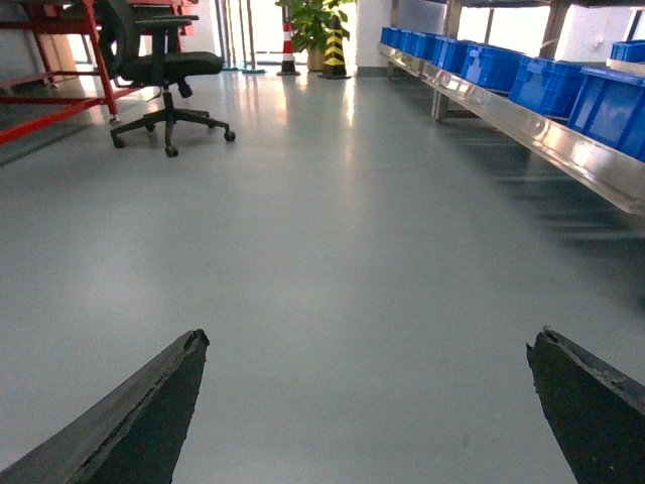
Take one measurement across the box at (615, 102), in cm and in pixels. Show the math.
Real size ≈ 16.7 cm
Endpoints: (605, 143), (624, 72)
Size in pixels = √((624 − 605)² + (143 − 72)²) = 73 px
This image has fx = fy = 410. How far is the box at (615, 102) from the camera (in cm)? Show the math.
Depth = focal length × real size / size in pixels = 410 × 16.7 / 73 = 93.8 cm
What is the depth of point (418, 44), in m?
2.656
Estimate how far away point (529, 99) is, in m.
1.375
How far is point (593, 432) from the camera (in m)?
0.079
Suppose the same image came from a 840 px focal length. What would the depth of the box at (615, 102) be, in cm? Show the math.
Depth = focal length × real size / size in pixels = 840 × 16.7 / 73 = 192.2 cm
